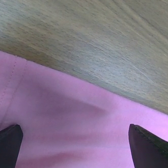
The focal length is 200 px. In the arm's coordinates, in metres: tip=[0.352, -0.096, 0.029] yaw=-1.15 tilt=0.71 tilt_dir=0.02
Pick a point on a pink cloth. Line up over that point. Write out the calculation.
Pink cloth: at (71, 124)
Spot straight below the gripper: (69, 123)
Error right in the image ≈ 0.001 m
Error up in the image ≈ -0.002 m
Image right, in the arm's axes = (cos(yaw), sin(yaw)) = (cos(-1.15), sin(-1.15)) = (0.408, -0.913)
Image up, in the arm's axes = (-sin(yaw), cos(yaw)) = (0.913, 0.408)
Move = error right × image right + error up × image up = 0.001 × (0.408, -0.913) + (-0.002) × (0.913, 0.408) = (-0.001, -0.002) m
New position = tip + move = (0.352, -0.096) + (-0.001, -0.002) = (0.351, -0.098) m
Length of the move = √((-0.001)² + (-0.002)²) = 0.002 m
Lined up before moving (within 0.02 m)? 0.002 < 0.02, so yes
